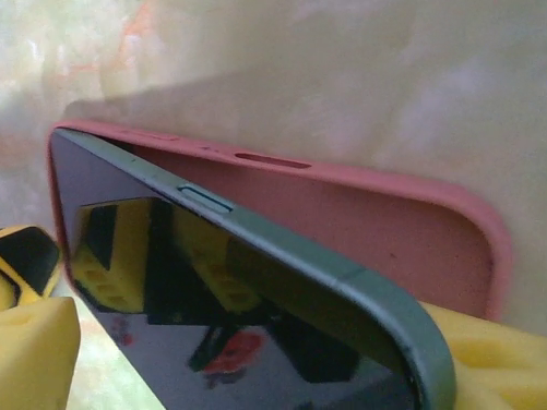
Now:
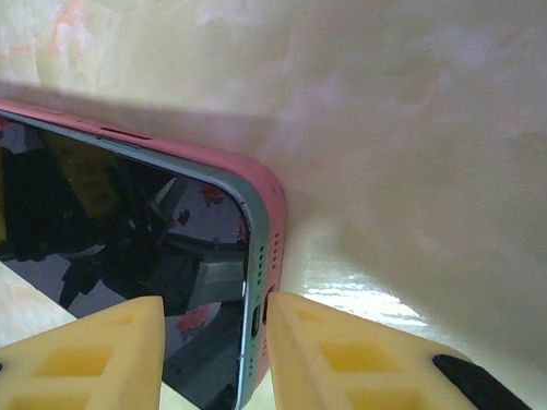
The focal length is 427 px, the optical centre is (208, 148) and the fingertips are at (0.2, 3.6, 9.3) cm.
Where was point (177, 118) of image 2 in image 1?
[273, 123]
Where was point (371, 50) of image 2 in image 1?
[525, 25]
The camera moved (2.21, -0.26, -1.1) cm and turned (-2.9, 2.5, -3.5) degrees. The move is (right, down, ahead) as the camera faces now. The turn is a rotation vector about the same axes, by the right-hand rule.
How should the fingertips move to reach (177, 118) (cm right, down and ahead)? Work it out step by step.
In image 1: (273, 123)
Lens distortion: small
Without the rotation = (273, 123) rotated by (2.9, -2.5, 3.5) degrees = (256, 105)
Parallax in x = 256 − 177 = 79 px
Pixels from centre = 256 − 208 = 48 px
Depth = (focal length × move right − pixels from centre × move ahead) ÷ parallax = (427 × 2.21 − 48 × (-1.1)) ÷ 79 = (943.67 − (-52.8)) ÷ 79 = 996.47 ÷ 79 = 12.6 cm
Right of the camera = (x − centre x) × depth ÷ focal length = (177 − 208) × 12.6 ÷ 427 = -0.9 cm
Down from the camera = (y − centre y) × depth ÷ focal length = (118 − 148) × 12.6 ÷ 427 = -0.9 cm
Offset = (right, down, depth) − fingertips = (-0.9, -0.9, 12.6) − (0.2, 3.6, 9.3) = (-1.1, -4.5, 3.3) cm
If I closed now, would that point be between the fingertips? no
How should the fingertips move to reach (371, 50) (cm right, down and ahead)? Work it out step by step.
In image 1: (525, 25)
Lens distortion: small
Without the rotation = (525, 25) rotated by (2.9, -2.5, 3.5) degrees = (509, 24)
Parallax in x = 509 − 371 = 138 px
Pixels from centre = 509 − 208 = 301 px
Depth = (focal length × move right − pixels from centre × move ahead) ÷ parallax = (427 × 2.21 − 301 × (-1.1)) ÷ 138 = (943.67 − (-331.1)) ÷ 138 = 1274.77 ÷ 138 = 9.2 cm
Right of the camera = (x − centre x) × depth ÷ focal length = (371 − 208) × 9.2 ÷ 427 = 3.5 cm
Down from the camera = (y − centre y) × depth ÷ focal length = (50 − 148) × 9.2 ÷ 427 = -2.1 cm
Offset = (right, down, depth) − fingertips = (3.5, -2.1, 9.2) − (0.2, 3.6, 9.3) = (3.3, -5.7, -0.1) cm
If I closed now, would that point be between the fingertips? no
